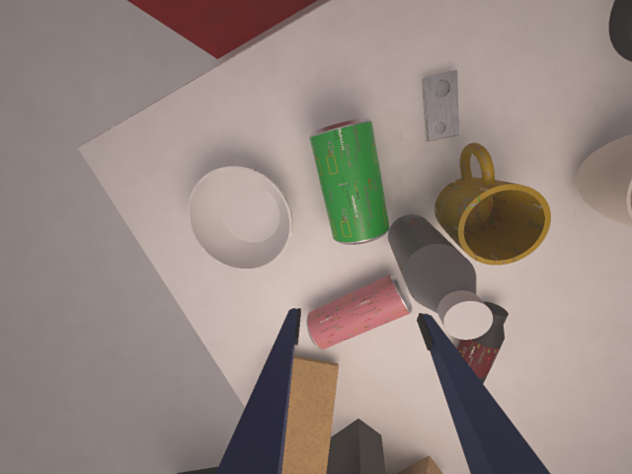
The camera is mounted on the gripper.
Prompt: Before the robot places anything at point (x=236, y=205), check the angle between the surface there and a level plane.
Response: 0°

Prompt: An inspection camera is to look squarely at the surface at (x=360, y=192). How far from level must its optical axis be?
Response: 75°

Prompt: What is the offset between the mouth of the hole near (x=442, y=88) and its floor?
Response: 0.5 centimetres

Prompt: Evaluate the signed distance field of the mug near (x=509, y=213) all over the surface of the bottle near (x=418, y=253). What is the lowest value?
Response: 0.5 centimetres

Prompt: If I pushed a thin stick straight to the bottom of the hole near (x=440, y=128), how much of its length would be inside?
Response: 0.4 centimetres

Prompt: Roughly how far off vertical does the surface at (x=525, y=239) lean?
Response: 1°

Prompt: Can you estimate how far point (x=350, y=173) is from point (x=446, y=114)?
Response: 12.7 centimetres

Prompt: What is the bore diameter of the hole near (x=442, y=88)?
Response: 1.6 centimetres

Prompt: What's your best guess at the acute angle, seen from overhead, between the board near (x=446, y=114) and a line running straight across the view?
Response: 79°

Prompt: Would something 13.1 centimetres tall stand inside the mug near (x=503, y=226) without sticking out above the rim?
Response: No

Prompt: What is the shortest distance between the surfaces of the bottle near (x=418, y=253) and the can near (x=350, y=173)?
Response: 1.1 centimetres

